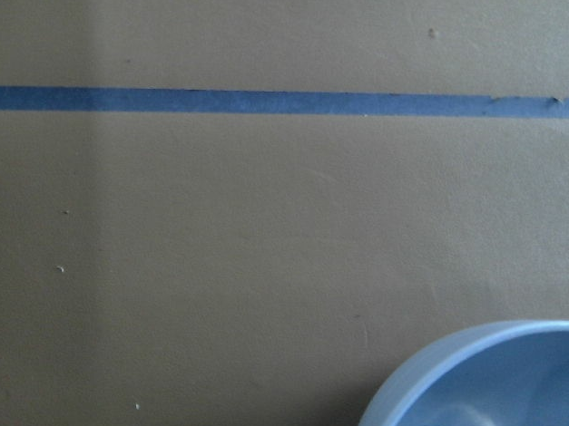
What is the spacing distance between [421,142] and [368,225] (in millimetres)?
44

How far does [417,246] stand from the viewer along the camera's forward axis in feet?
0.611

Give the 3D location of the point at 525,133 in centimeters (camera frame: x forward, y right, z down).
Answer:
(19.4, 11.1, -3.7)

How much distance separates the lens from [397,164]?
18.7cm

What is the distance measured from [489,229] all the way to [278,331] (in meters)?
0.105

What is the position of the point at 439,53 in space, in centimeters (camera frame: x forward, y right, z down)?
(19.1, 7.0, -7.2)

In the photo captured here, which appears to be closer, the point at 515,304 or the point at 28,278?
the point at 28,278

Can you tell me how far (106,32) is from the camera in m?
0.176

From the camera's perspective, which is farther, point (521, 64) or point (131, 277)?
point (521, 64)

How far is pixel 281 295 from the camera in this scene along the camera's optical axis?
0.179 metres

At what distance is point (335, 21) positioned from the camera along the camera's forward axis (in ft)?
0.611

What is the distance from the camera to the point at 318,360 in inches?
7.09

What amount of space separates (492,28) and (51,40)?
0.633ft

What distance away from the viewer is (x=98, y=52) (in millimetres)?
176

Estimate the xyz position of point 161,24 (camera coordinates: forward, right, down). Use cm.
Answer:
(17.9, -5.2, -8.0)

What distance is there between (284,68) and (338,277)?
94 millimetres

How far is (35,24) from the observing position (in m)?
0.173

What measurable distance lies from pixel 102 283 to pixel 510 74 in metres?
0.202

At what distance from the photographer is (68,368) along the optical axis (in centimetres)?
17.0

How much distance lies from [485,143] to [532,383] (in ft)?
0.354
